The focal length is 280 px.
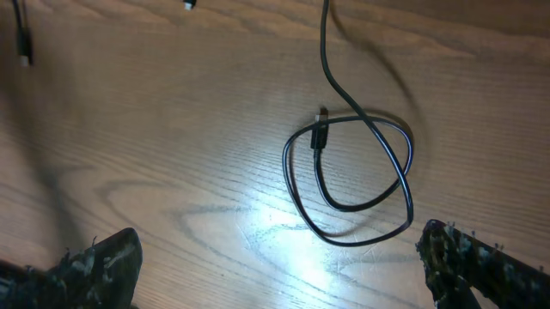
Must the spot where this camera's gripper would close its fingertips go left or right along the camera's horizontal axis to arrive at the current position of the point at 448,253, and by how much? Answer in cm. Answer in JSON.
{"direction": "right", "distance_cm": 5.1}

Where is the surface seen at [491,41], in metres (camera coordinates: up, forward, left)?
(0.091, 0.224, -0.178)

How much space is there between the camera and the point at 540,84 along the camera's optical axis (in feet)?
0.724

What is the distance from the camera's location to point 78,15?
0.321 meters

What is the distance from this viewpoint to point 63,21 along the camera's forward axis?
32.8 cm

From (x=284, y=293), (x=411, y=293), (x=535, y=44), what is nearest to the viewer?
(x=535, y=44)

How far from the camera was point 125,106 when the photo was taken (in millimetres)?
327

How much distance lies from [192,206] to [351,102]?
212 mm

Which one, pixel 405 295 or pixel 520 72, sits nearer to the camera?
pixel 520 72

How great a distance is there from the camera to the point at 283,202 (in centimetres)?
29.7

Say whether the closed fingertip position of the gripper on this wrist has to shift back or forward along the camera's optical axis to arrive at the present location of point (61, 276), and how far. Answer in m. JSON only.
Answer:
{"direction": "back", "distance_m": 0.031}

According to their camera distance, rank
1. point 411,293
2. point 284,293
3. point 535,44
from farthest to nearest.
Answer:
point 284,293 → point 411,293 → point 535,44

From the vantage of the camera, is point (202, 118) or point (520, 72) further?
point (202, 118)

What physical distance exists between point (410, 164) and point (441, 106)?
0.186ft

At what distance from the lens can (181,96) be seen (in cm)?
30.6

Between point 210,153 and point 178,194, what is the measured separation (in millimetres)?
68

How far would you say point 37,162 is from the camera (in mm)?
382

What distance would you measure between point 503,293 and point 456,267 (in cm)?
1.4

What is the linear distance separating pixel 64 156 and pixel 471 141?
0.466 meters

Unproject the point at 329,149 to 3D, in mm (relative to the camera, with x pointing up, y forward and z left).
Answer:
(3, 274, -56)

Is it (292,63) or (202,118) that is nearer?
(292,63)

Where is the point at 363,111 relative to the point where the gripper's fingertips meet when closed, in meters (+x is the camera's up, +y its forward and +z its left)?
(0.074, 0.164, -0.085)

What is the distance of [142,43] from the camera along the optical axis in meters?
0.306

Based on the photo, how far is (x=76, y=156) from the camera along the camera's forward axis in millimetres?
361

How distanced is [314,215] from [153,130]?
206mm

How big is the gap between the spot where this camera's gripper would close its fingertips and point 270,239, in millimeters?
223

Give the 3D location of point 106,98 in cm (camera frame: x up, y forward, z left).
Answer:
(6.6, 33.2, 19.9)
